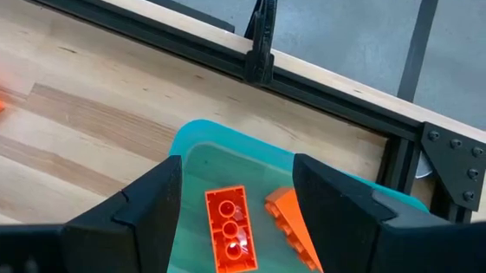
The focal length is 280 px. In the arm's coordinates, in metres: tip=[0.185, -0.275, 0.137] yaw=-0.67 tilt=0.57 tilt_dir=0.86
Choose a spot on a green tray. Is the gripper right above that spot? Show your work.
Green tray: at (209, 146)
Where the gripper would land: (221, 171)
Gap right in the picture ≈ -0.012 m
Gap up in the picture ≈ 0.023 m
Picture right, in the arm's axes = (cos(yaw), sin(yaw)) = (cos(-0.67), sin(-0.67)) = (0.784, -0.621)
Picture up, in the arm's axes = (-sin(yaw), cos(yaw)) = (0.621, 0.784)
Move = gap right × picture right + gap up × picture up = -0.012 × (0.784, -0.621) + 0.023 × (0.621, 0.784) = (0.005, 0.025) m
New position = tip + move = (0.185, -0.275) + (0.005, 0.025) = (0.190, -0.250) m
Length of the move = √(0.005² + 0.025²) = 0.025 m
Lined up (within 0.02 m)? 0.025 ≥ 0.02, so no
